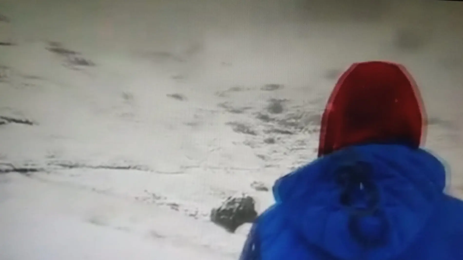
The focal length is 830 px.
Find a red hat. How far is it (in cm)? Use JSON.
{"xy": [372, 108], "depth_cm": 172.6}
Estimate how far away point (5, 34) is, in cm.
190.2
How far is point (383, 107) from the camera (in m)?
1.73
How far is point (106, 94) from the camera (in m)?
1.90
